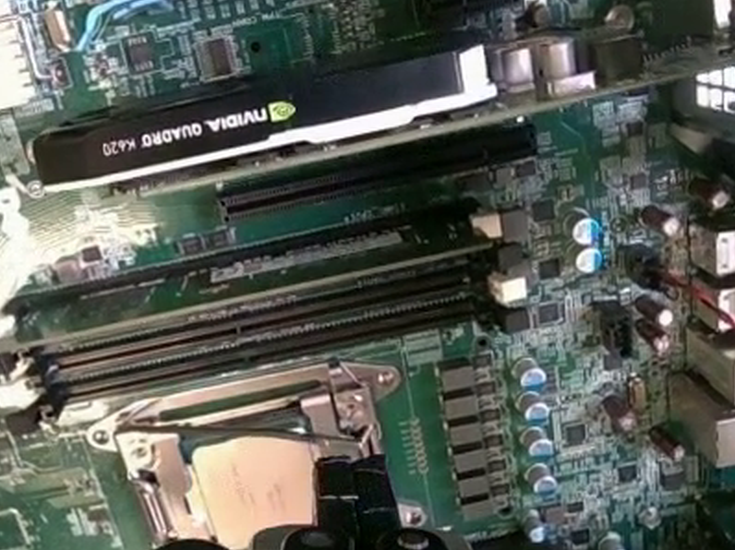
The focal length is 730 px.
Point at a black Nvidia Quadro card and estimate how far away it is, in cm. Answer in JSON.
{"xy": [272, 115], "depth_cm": 13.5}
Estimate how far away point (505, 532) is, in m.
0.257
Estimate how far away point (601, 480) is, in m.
0.251
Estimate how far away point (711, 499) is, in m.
0.253
